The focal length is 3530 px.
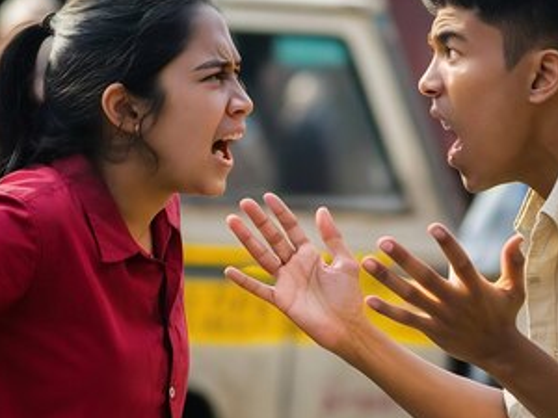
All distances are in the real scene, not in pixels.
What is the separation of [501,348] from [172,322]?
102 centimetres

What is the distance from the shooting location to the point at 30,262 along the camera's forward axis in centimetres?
532

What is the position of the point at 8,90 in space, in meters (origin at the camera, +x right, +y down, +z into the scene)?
(-0.45, -0.20, 5.90)

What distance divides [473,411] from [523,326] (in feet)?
1.82

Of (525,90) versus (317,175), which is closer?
(525,90)

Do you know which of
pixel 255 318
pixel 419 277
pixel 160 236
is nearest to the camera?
pixel 419 277

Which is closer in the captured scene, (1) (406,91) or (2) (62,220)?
(2) (62,220)

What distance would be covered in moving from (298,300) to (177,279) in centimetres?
55

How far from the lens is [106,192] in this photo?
5.75 metres

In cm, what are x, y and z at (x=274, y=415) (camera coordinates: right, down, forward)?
(-2, 75, 1277)

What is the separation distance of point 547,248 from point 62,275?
2.44 feet

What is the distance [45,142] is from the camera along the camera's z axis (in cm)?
581

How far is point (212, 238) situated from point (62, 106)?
6.63m

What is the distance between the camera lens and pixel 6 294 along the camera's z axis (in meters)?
5.27

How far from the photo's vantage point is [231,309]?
12.6 metres

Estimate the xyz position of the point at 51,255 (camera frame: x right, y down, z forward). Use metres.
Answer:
(-0.35, 0.07, 5.39)

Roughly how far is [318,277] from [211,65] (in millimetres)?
596

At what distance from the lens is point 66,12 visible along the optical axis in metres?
5.95

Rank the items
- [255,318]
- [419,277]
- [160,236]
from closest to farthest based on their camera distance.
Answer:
[419,277], [160,236], [255,318]

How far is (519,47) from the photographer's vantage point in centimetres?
541

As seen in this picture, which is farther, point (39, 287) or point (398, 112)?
point (398, 112)

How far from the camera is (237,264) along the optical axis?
40.9 ft

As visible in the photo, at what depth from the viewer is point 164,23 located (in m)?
5.84
